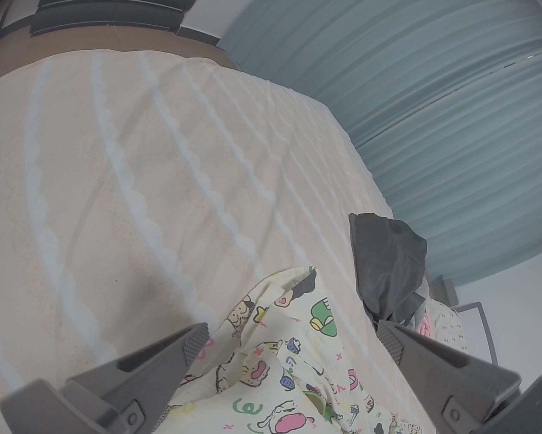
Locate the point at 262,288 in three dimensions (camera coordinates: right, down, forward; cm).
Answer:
(-1.0, 7.5, 18.3)

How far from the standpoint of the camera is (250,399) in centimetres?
8.4

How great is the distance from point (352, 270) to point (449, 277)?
1.941 meters

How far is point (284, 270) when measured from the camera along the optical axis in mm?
217

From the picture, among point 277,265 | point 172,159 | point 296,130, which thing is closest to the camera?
point 172,159

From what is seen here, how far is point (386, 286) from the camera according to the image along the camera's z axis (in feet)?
0.980

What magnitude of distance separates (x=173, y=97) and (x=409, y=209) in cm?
165.5

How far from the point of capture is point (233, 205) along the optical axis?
211 millimetres

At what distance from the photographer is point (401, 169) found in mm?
1183

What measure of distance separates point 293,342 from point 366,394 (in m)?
0.227

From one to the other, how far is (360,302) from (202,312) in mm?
302

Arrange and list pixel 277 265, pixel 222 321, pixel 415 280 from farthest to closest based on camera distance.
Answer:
1. pixel 415 280
2. pixel 277 265
3. pixel 222 321

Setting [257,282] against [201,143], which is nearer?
[257,282]

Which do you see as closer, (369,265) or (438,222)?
(369,265)

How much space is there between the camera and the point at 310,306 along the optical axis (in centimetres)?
17.8

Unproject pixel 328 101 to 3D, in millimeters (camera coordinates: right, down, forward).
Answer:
(424, -918, 1279)

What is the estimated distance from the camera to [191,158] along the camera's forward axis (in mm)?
200

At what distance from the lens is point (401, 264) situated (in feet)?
1.047

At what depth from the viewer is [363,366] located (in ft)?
0.751

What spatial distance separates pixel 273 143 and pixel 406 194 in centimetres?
140.1

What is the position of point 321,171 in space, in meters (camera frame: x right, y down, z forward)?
(0.123, -0.117, 0.444)

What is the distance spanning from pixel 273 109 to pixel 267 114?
57 mm

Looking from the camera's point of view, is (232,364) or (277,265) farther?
(277,265)
